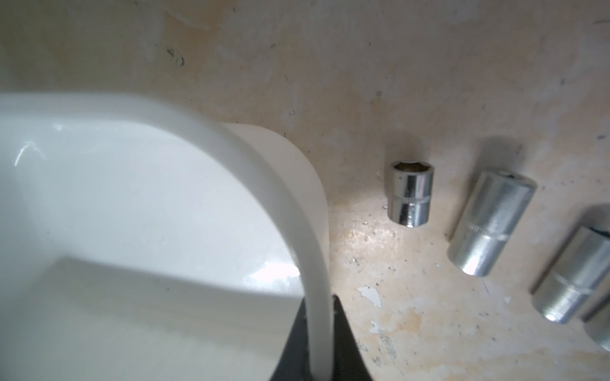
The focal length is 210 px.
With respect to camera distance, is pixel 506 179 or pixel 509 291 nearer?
pixel 506 179

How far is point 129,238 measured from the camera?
13.4 cm

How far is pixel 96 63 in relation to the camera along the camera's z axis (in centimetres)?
12.5

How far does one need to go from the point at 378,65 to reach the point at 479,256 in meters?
0.095

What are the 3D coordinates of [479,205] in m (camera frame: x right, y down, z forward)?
(0.076, 0.008, 0.097)

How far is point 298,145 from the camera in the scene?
0.118 m

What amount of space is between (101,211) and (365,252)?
0.160 m

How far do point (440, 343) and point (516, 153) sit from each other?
12.5 cm

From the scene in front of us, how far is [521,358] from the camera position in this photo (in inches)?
5.45

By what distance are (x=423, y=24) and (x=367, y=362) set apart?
0.208 metres

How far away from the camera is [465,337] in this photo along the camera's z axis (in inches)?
5.56

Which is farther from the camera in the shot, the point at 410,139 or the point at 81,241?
the point at 81,241

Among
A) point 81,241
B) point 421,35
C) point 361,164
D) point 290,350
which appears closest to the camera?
point 290,350

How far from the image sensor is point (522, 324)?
13.0cm

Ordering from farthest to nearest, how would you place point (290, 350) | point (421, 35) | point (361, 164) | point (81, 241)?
1. point (81, 241)
2. point (361, 164)
3. point (421, 35)
4. point (290, 350)

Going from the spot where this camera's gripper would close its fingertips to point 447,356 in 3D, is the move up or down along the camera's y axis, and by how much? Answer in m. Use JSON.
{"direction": "down", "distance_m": 0.061}

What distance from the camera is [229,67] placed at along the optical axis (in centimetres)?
11.1

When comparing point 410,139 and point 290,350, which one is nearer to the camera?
point 290,350

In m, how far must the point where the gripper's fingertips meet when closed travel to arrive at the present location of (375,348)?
0.103

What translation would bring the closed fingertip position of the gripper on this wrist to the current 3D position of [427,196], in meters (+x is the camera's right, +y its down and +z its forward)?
(0.052, -0.046, 0.002)

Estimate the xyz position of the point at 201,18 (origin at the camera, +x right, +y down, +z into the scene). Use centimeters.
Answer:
(-5.5, -7.8, 10.6)

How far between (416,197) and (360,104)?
0.049m

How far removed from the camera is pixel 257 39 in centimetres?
10.4

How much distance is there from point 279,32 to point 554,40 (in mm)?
112

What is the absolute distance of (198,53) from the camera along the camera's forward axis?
0.112 meters

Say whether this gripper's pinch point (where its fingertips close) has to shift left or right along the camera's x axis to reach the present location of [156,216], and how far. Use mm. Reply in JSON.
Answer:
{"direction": "left", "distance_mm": 91}

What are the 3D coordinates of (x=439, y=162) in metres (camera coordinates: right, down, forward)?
(0.063, -0.011, 0.107)
